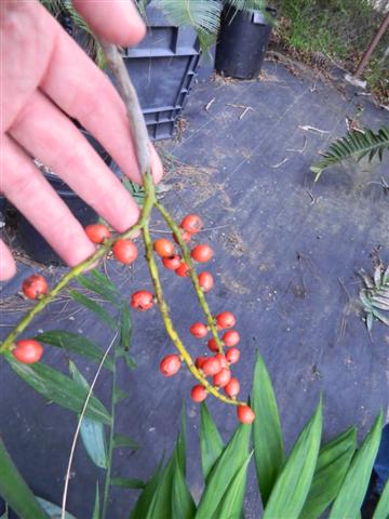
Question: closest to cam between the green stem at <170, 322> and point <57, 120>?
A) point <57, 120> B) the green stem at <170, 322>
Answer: B) the green stem at <170, 322>

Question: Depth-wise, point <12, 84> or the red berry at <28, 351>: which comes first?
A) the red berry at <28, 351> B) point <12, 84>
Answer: A) the red berry at <28, 351>

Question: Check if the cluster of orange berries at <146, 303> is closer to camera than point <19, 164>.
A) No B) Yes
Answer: B) Yes

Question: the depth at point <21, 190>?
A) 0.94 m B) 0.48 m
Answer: B) 0.48 m

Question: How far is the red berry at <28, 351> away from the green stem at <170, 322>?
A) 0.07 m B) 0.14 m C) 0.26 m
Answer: A) 0.07 m

